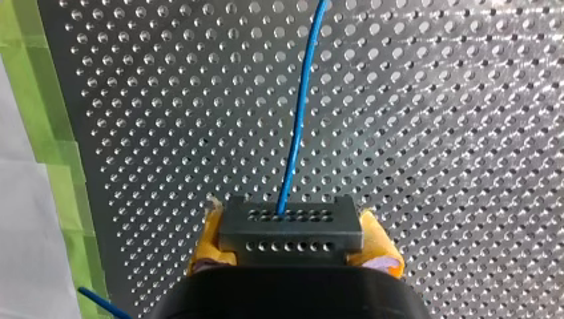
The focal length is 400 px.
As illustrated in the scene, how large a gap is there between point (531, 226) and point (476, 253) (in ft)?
0.186

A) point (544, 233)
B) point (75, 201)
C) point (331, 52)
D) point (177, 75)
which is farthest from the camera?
point (75, 201)

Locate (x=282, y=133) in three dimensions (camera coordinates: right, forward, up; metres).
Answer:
(-0.001, 0.380, 0.035)

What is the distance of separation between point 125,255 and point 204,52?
0.255 metres

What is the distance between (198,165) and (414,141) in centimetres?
21.0

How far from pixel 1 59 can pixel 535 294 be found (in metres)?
0.586

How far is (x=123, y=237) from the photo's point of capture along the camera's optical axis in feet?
1.482

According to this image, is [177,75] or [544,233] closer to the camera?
[177,75]

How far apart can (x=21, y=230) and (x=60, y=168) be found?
11.4 centimetres

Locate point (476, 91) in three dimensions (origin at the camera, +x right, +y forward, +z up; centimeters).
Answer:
(16.6, 34.6, 6.9)

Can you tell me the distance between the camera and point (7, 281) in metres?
0.516

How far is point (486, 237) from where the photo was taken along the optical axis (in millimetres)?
405

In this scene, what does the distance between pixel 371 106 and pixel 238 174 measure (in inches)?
5.73

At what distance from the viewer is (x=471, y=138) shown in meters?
0.364

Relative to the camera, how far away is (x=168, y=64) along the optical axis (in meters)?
0.364

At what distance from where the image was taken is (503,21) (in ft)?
1.053

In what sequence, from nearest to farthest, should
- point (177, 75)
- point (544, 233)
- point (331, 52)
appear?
1. point (331, 52)
2. point (177, 75)
3. point (544, 233)

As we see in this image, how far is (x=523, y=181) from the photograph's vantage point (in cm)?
37.5

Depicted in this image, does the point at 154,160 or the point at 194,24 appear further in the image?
the point at 154,160

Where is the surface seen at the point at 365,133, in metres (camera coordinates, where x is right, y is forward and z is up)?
(0.076, 0.372, 0.035)

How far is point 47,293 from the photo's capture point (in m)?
0.508

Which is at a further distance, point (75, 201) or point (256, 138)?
point (75, 201)

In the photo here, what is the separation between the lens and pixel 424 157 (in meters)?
0.375
